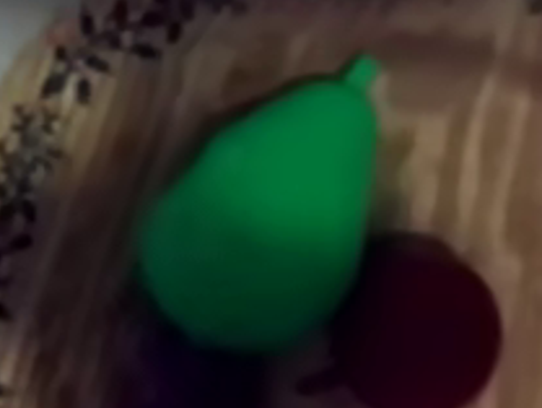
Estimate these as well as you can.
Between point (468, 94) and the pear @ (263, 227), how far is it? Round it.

About 3 inches.

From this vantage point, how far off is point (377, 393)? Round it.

About 11 inches.

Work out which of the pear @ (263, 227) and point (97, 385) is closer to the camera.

The pear @ (263, 227).

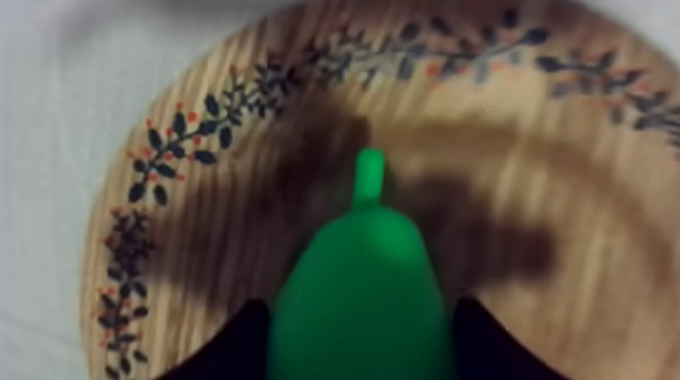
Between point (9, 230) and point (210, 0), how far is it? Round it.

About 6 inches.

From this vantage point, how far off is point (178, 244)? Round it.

About 7 inches.

